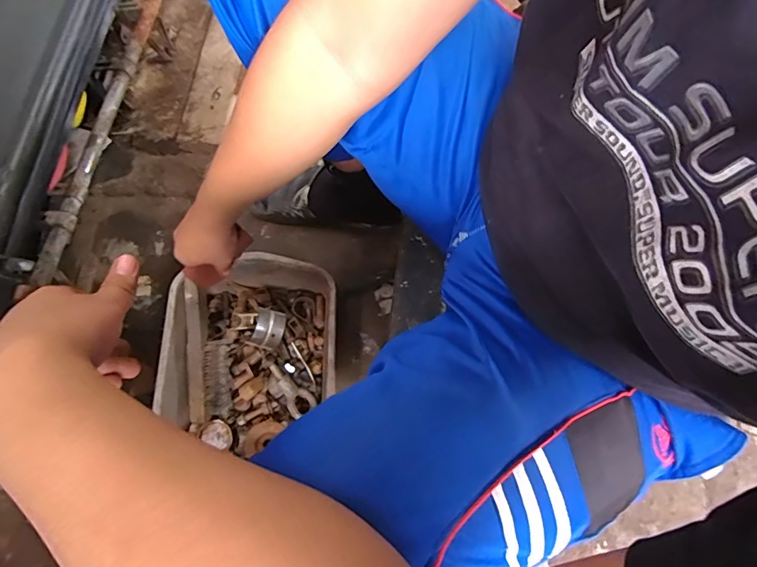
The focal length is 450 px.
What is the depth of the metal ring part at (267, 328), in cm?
74.0
